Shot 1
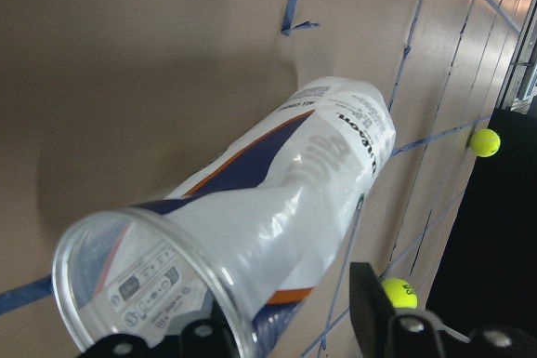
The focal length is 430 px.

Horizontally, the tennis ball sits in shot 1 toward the right.
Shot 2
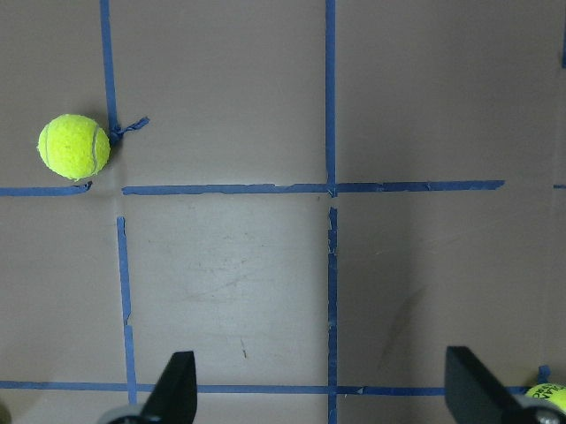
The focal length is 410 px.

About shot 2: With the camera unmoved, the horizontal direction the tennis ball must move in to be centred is right.
